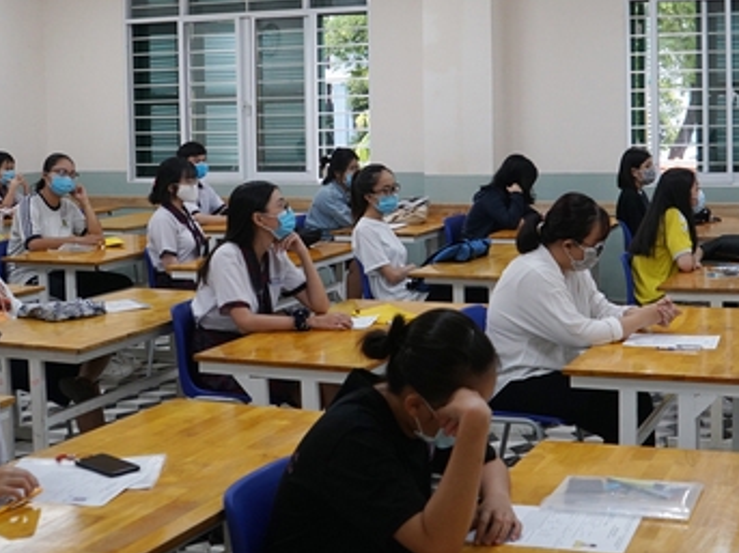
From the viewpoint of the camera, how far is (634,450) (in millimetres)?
2918

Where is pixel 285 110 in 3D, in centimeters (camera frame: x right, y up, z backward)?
(-75, 148, -1072)

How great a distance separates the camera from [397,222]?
882cm

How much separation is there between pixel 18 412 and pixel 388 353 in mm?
3781

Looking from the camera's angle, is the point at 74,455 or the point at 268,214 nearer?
the point at 74,455

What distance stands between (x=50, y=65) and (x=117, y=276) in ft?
15.1

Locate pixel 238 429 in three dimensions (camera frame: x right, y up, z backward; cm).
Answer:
(-34, -40, -324)

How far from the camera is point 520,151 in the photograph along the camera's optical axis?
9.64 metres

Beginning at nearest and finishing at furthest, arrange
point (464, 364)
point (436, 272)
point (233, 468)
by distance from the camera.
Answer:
point (464, 364)
point (233, 468)
point (436, 272)

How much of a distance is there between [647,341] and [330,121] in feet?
22.1

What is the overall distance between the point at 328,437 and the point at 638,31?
7560 mm

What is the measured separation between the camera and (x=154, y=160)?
1132 cm

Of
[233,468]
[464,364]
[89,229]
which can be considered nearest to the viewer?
[464,364]

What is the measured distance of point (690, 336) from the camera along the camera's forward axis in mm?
4115

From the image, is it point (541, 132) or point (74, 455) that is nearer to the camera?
point (74, 455)

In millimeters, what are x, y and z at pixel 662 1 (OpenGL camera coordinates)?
(2298, 2166, -9121)

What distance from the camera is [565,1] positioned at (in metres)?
9.33

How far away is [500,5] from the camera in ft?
31.1

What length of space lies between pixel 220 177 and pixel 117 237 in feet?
9.77

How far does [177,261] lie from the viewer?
6.85 meters

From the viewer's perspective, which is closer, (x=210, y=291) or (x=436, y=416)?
(x=436, y=416)

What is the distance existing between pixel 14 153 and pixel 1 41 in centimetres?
102

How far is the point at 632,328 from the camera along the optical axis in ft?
13.6
